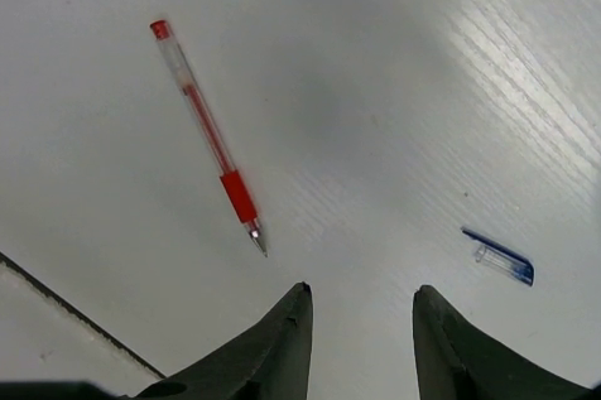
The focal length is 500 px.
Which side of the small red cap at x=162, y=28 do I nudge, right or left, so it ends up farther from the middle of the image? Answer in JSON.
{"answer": "right"}

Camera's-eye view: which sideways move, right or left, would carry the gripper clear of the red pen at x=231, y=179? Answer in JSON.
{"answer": "right"}

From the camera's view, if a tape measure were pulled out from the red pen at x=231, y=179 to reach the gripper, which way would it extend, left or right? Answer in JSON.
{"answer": "right"}

